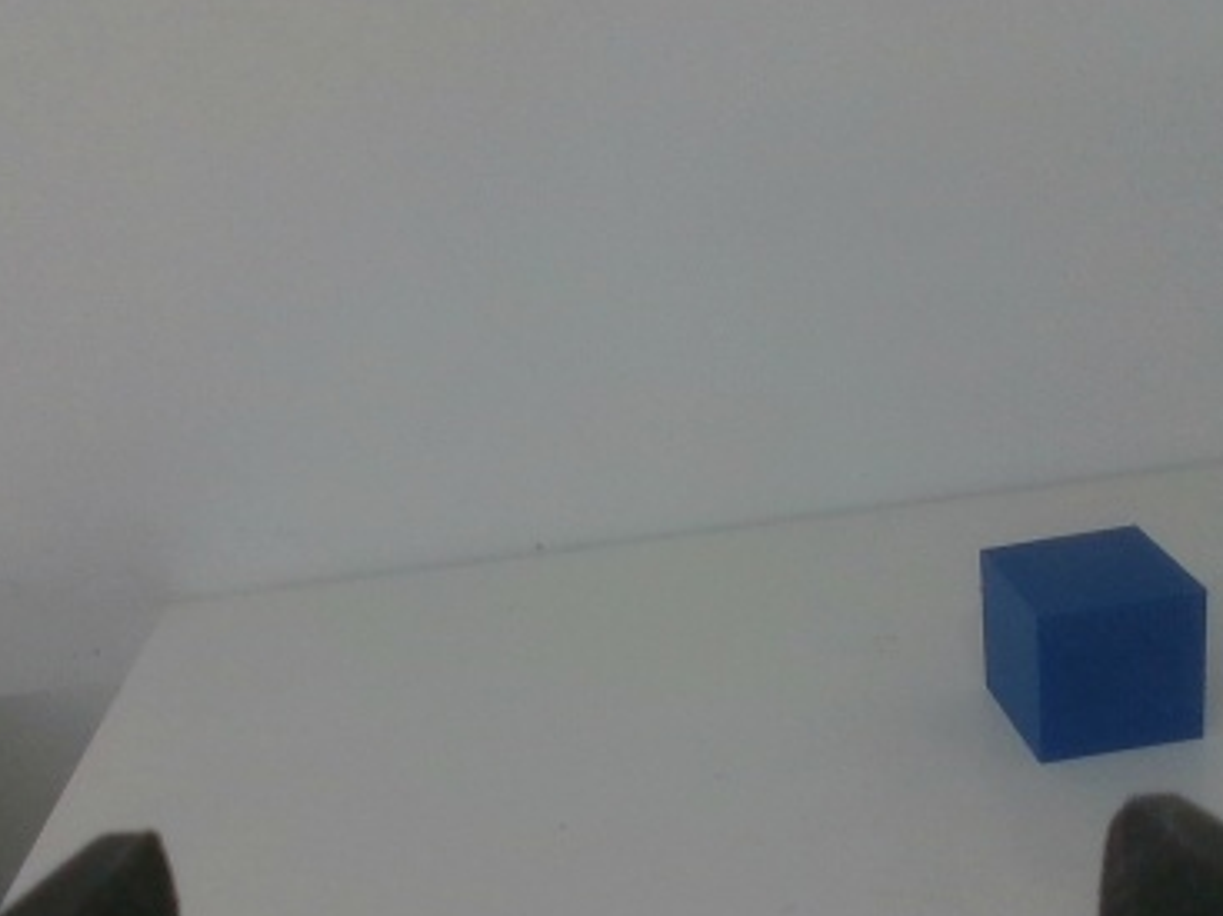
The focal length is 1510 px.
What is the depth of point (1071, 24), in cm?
55.9
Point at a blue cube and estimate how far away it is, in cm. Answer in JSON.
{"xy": [1091, 601], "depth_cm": 42.4}
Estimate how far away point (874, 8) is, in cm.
55.3
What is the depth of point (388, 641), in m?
0.577
